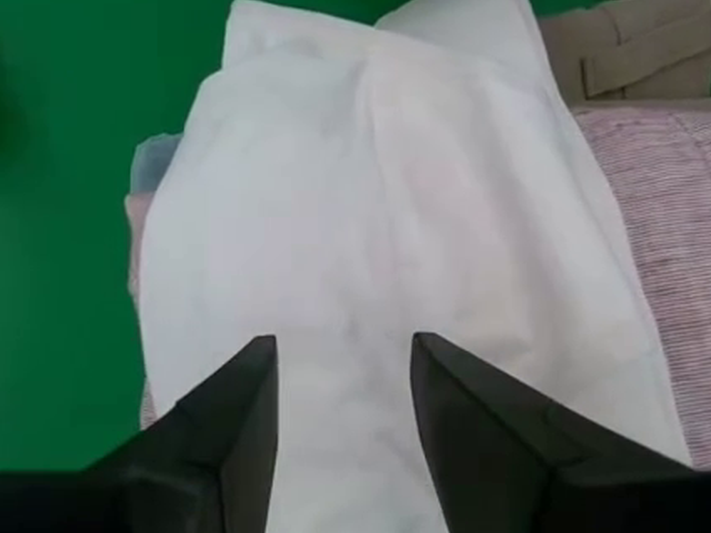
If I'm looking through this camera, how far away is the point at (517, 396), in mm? 78
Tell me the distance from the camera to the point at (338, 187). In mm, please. 166
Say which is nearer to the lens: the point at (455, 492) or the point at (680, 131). point at (455, 492)
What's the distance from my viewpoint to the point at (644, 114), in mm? 180
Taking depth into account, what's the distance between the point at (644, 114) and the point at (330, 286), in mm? 112
